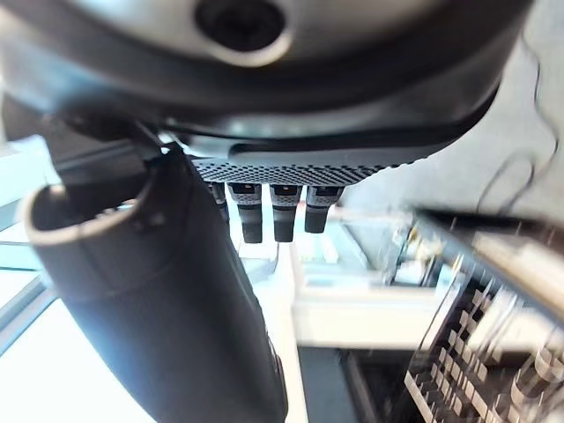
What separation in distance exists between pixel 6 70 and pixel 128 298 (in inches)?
1.67

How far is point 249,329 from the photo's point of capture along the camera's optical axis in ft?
0.238

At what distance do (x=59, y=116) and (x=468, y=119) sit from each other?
7.9 centimetres

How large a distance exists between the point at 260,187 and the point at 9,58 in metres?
0.110

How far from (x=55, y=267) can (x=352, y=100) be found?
0.061m

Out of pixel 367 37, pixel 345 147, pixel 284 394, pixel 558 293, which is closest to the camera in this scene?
pixel 367 37

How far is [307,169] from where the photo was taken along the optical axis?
81 mm

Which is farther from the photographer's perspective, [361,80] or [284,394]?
[284,394]

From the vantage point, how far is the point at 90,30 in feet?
0.123

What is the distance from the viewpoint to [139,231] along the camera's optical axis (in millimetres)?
49

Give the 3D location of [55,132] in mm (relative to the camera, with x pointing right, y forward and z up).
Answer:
(-39, 46, 15)

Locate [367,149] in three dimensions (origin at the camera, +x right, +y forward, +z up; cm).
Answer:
(2.0, 6.3, 1.7)

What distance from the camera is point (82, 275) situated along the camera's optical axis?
1.90 inches

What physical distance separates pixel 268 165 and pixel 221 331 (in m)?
0.044

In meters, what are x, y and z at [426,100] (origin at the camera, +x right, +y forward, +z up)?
(0.028, 0.051, 0.023)

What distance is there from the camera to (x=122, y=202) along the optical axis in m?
0.052

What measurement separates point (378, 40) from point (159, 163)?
0.044 m

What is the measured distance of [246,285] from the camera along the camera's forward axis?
7.5cm

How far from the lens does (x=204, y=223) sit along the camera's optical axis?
2.35 inches

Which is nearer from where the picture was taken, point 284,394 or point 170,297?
point 170,297

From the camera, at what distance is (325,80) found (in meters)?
0.046

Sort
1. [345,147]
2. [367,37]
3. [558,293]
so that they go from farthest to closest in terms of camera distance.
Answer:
1. [558,293]
2. [345,147]
3. [367,37]

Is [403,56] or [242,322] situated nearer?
[403,56]
